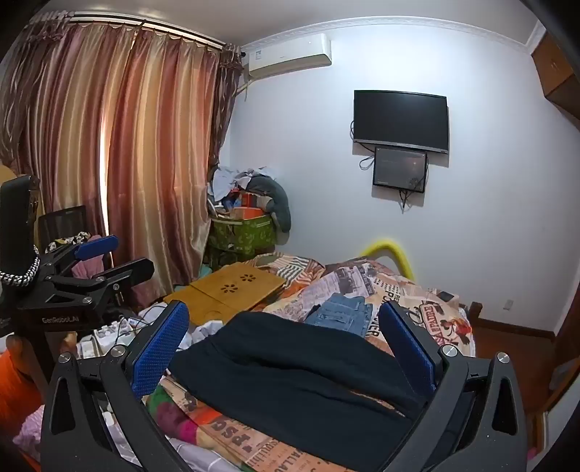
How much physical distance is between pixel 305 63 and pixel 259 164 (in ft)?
3.571

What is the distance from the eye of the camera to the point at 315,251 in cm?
197.8

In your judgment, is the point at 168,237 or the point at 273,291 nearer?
the point at 273,291

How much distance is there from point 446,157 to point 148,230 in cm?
227.3

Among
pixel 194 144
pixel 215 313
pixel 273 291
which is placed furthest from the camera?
pixel 194 144

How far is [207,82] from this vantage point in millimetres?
1715

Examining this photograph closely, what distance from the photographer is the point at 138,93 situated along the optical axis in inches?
45.85

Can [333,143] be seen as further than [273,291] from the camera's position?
Yes

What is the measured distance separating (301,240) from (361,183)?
0.749m

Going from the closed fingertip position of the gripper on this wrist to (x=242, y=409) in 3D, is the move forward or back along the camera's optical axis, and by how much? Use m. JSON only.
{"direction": "forward", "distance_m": 0.208}

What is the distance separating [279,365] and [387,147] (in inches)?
60.08

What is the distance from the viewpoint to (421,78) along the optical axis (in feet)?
3.623

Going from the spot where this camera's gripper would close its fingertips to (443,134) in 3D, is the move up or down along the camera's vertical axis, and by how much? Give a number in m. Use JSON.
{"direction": "up", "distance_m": 0.767}

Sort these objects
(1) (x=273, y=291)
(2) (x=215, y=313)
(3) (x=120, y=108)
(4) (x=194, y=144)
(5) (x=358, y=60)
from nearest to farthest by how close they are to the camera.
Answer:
(2) (x=215, y=313), (1) (x=273, y=291), (3) (x=120, y=108), (5) (x=358, y=60), (4) (x=194, y=144)

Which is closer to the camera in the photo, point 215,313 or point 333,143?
point 215,313

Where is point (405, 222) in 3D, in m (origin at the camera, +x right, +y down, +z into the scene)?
(0.913, -0.139, 1.495)

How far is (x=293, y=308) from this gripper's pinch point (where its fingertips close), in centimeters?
74.5

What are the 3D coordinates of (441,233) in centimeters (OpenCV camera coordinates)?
(116.6, -5.4, 134.6)

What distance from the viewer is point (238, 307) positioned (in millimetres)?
855

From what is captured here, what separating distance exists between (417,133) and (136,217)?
82.79 inches

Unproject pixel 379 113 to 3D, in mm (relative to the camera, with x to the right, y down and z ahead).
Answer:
(704, -930, 1337)

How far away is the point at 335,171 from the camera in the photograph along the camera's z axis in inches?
67.48

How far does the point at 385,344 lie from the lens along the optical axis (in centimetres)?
55.2

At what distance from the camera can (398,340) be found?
9.0 centimetres

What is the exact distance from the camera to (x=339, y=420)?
1.015 feet

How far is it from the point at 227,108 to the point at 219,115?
4.68 inches

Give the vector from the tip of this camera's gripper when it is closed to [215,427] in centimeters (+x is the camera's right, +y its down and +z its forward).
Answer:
(-12.2, 29.6, 15.0)
